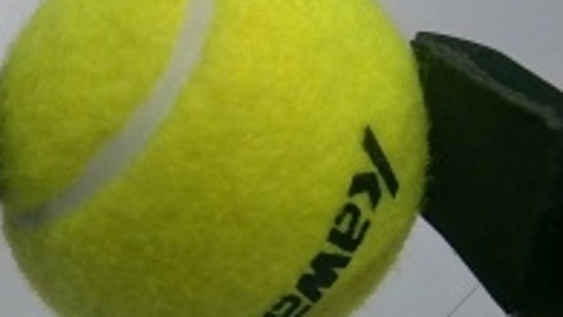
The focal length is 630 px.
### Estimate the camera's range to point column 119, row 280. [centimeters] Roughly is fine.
Depth: 8 cm.

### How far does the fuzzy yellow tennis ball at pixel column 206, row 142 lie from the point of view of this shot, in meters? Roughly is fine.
Roughly 0.08 m.

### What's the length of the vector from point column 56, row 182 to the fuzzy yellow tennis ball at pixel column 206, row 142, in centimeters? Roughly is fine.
They're about 2 cm apart.

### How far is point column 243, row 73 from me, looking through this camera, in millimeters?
Around 78 mm.

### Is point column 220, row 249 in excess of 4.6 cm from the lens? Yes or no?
Yes

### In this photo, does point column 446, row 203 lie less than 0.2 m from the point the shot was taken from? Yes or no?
Yes

